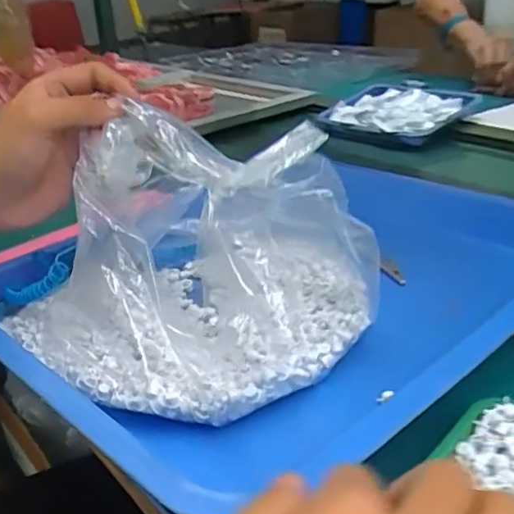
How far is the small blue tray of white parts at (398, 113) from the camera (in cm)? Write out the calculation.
Endpoints: (316, 123), (481, 97)
True span ≈ 27.7 cm
Span in the image = √((481 − 316)² + (123 − 97)²) = 167 px
Focal length ≈ 580 px
Distance = focal length × true span ÷ span in the image = 580 × 27.7 ÷ 167 = 96.2 cm
